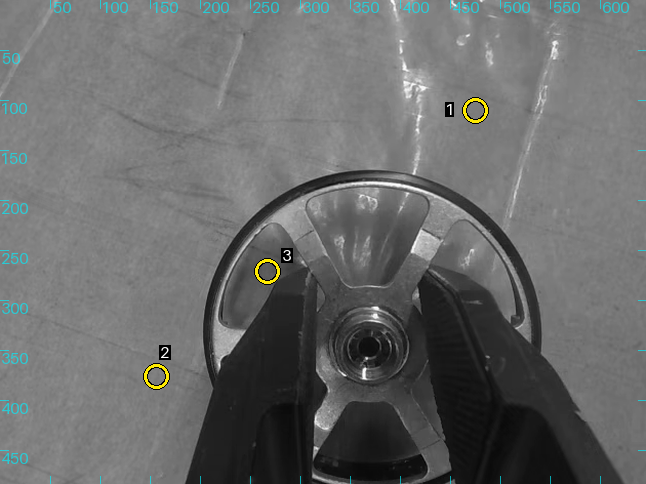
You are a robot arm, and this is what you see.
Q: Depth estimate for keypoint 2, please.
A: Approximately 12.1 centimetres
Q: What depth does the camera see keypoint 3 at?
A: Approximately 13.0 centimetres
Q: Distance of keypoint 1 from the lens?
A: Approximately 13.3 centimetres
